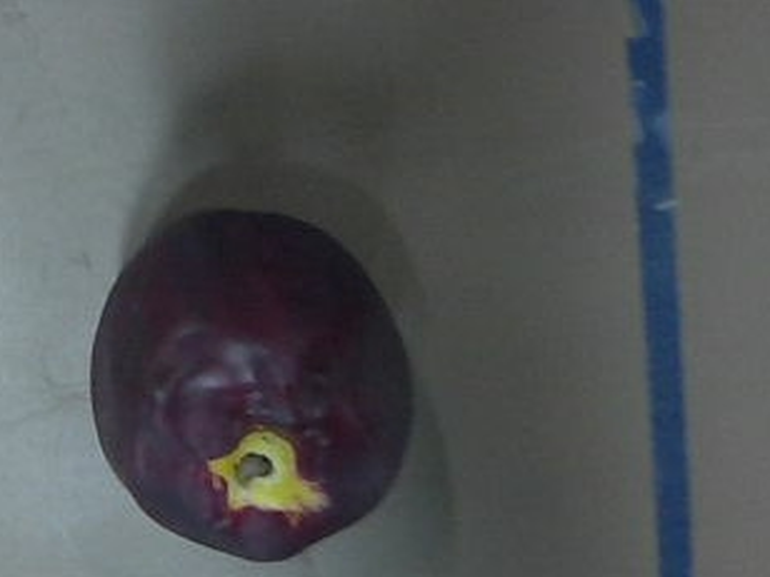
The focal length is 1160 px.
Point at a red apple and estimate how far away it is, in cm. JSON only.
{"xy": [248, 368], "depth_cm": 23.9}
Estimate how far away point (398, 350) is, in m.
0.272
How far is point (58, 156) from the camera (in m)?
0.300
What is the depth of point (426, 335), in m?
0.314
